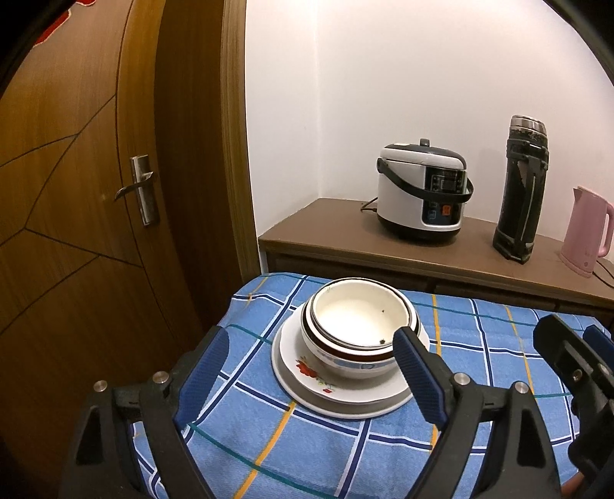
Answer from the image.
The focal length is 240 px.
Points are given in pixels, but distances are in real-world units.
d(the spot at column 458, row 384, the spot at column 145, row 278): 57.0 cm
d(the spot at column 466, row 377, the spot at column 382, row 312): 19.8 cm
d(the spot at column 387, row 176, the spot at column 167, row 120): 48.1 cm
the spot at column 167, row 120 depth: 35.9 cm
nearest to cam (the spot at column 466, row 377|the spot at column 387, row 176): the spot at column 466, row 377
